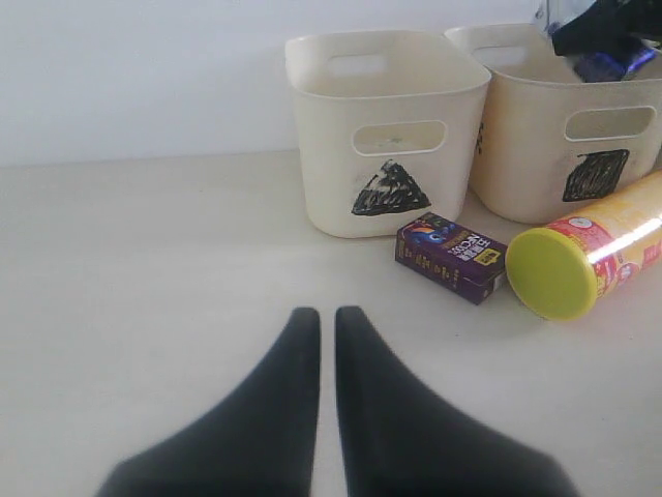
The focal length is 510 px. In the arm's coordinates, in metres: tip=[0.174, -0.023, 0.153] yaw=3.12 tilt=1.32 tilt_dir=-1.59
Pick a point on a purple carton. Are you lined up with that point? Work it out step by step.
Purple carton: at (458, 258)
Spot straight below the gripper: below the image
Offset right in the image ≈ 0.099 m
Offset up in the image ≈ 0.234 m
Image right, in the arm's axes = (cos(yaw), sin(yaw)) = (cos(3.12), sin(3.12)) = (-1.000, 0.022)
Image up, in the arm's axes = (-sin(yaw), cos(yaw)) = (-0.022, -1.000)
Move = offset right × image right + offset up × image up = 0.099 × (-1.000, 0.022) + 0.234 × (-0.022, -1.000) = (-0.104, -0.232) m
Goal = tip + move = (0.174, -0.023) + (-0.104, -0.232) = (0.070, -0.255) m
Distance to move = √((-0.104)² + (-0.232)²) = 0.254 m
Lined up (within 0.02 m)? 0.254 ≥ 0.02, so no
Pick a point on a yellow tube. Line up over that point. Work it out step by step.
Yellow tube: at (564, 264)
Spot straight below the gripper: below the image
Offset right in the image ≈ 0.155 m
Offset up in the image ≈ 0.188 m
Image right, in the arm's axes = (cos(yaw), sin(yaw)) = (cos(3.12), sin(3.12)) = (-1.000, 0.022)
Image up, in the arm's axes = (-sin(yaw), cos(yaw)) = (-0.022, -1.000)
Move = offset right × image right + offset up × image up = 0.155 × (-1.000, 0.022) + 0.188 × (-0.022, -1.000) = (-0.159, -0.185) m
Goal = tip + move = (0.174, -0.023) + (-0.159, -0.185) = (0.015, -0.208) m
Distance to move = √((-0.159)² + (-0.185)²) = 0.244 m
Lined up before the move (within 0.02 m)? 0.244 ≥ 0.02, so no
